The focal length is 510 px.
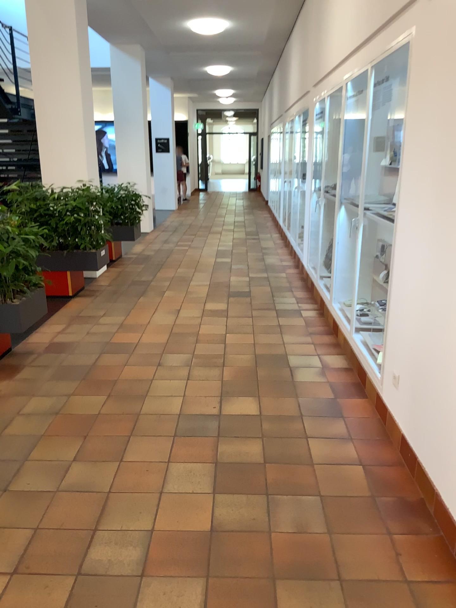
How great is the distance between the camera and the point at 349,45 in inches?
151

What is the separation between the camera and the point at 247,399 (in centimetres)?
334

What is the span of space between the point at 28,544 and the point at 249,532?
3.02ft

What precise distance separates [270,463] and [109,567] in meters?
0.98

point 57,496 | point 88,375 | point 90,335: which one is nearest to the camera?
point 57,496

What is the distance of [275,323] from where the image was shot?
470 cm

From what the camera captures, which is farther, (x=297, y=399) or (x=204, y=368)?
(x=204, y=368)

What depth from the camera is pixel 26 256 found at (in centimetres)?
378

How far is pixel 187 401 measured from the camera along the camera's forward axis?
331cm

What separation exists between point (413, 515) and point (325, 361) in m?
1.72

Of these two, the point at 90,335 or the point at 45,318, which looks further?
the point at 45,318

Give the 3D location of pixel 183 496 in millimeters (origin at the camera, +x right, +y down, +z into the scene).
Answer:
(-209, 942, 2389)

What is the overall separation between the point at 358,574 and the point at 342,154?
355 cm

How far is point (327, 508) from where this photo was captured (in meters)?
2.31

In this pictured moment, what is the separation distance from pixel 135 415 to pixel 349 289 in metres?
2.44

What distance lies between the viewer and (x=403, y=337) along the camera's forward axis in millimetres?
2613

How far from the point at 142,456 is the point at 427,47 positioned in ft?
8.00

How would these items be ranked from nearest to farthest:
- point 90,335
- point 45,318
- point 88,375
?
point 88,375 → point 90,335 → point 45,318

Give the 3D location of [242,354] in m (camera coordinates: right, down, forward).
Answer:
(0.12, 0.45, 4.06)

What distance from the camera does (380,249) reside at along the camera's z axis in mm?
4348

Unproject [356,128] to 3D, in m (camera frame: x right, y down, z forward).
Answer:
(1.11, -1.45, 4.33)

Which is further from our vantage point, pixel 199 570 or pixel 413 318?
pixel 413 318

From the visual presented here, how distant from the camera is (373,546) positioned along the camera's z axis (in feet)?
6.85
